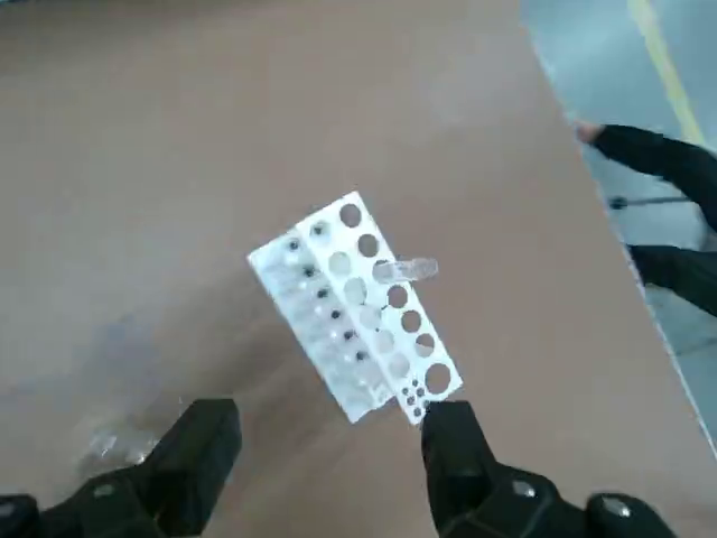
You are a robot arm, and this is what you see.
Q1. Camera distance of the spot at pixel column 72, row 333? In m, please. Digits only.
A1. 0.382

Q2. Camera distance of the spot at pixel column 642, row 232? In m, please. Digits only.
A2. 2.015

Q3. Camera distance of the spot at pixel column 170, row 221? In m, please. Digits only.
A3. 0.426

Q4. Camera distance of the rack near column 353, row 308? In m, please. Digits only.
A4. 0.398

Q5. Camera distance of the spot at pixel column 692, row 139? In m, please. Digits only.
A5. 2.355

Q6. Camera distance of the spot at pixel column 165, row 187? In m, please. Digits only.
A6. 0.427

